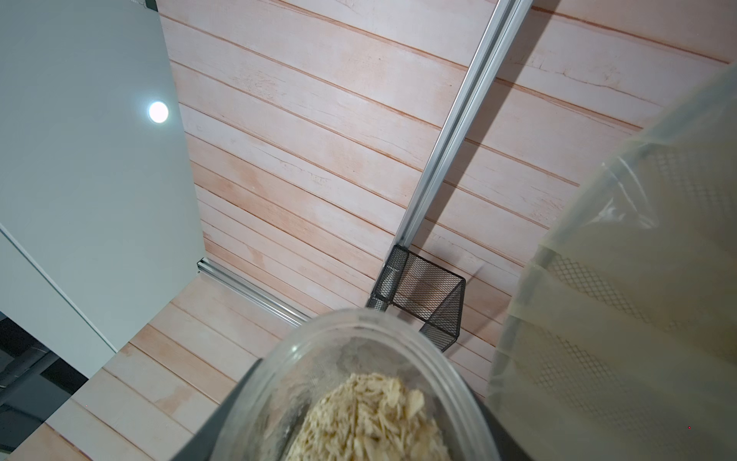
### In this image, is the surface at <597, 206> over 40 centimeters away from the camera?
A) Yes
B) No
B

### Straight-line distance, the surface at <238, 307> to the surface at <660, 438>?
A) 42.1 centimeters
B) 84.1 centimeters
B

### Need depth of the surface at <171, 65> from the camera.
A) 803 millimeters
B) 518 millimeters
B

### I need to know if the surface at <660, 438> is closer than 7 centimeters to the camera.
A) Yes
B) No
B

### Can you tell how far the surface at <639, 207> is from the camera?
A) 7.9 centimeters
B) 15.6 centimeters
B

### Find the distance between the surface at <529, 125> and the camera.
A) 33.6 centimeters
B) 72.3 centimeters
A

